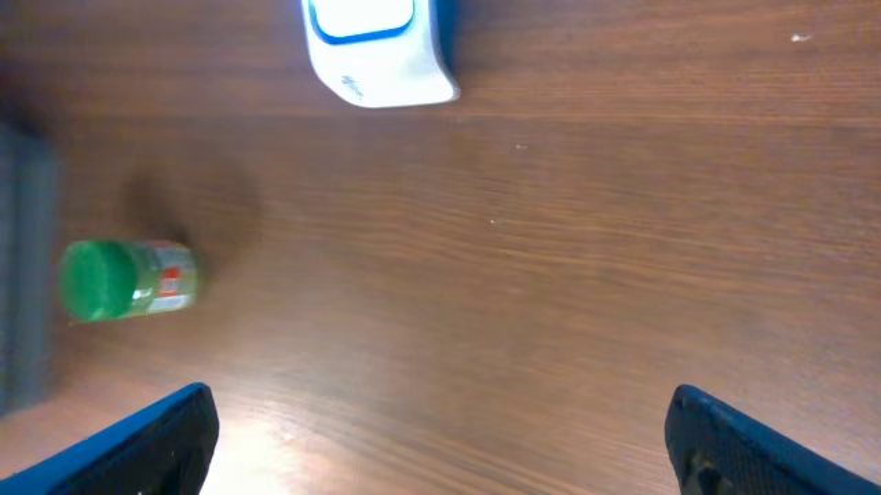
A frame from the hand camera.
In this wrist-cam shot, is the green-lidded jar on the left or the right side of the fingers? left
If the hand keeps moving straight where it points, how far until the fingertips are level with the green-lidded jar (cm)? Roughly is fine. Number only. 24
